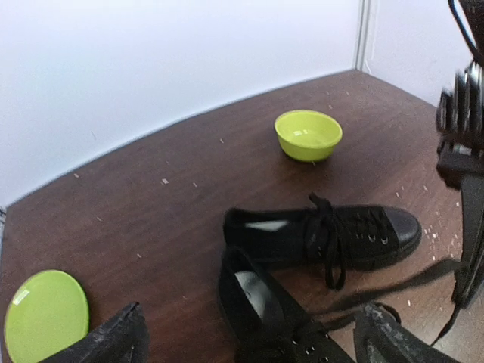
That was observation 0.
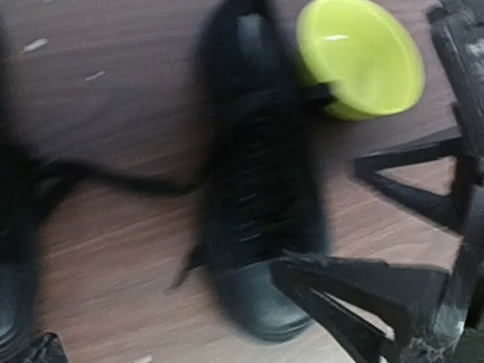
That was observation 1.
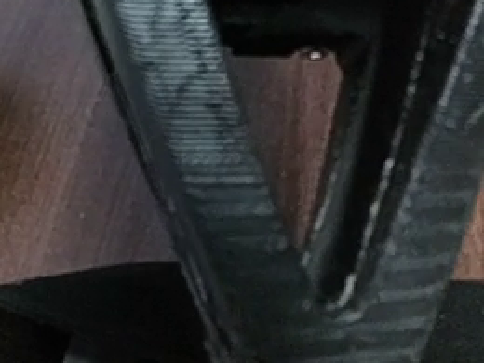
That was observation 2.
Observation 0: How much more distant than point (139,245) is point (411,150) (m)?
0.119 m
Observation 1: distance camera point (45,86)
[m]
0.260 m
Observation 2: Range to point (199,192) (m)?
0.063 m
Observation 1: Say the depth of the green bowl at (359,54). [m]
0.346 m
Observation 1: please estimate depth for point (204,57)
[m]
0.288 m
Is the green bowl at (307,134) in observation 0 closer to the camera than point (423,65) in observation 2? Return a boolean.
false
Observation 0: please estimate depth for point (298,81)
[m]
0.726 m
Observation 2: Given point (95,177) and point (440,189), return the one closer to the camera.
point (440,189)
